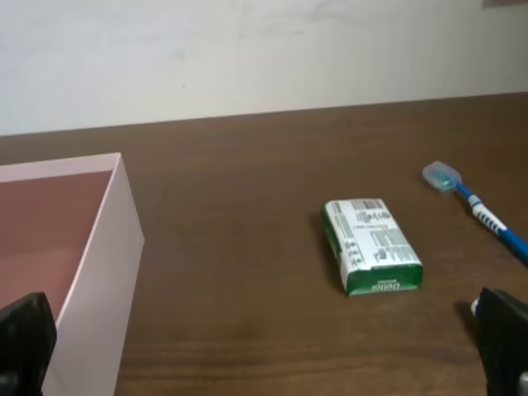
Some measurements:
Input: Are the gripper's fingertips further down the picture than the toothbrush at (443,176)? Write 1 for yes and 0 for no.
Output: 1.
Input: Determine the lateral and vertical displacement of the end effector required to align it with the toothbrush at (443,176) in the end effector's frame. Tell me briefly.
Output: Move 18.8cm to the right and 11.8cm down.
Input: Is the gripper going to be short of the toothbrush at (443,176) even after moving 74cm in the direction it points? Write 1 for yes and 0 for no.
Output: 0
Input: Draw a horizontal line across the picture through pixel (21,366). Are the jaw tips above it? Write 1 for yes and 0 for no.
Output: 1.
